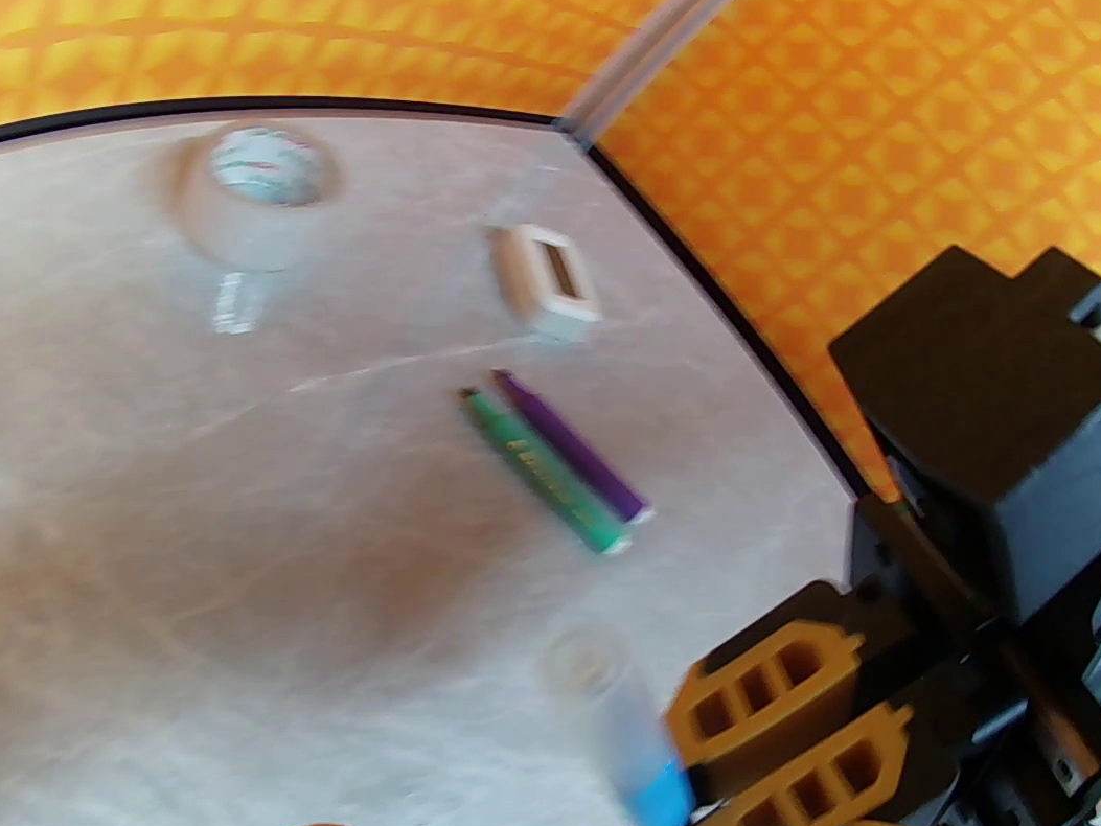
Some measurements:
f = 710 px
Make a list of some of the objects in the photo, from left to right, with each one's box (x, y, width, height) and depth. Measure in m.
clear tape roll: [178, 122, 162, 151]; 0.355 m
green marker: [460, 388, 170, 167]; 0.382 m
purple marker: [492, 369, 161, 155]; 0.401 m
white rectangular box: [492, 224, 110, 117]; 0.450 m

